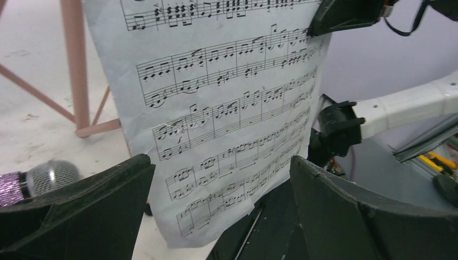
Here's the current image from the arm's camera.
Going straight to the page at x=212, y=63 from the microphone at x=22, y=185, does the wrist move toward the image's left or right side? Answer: Right.
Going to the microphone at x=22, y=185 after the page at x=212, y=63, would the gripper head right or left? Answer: Left.
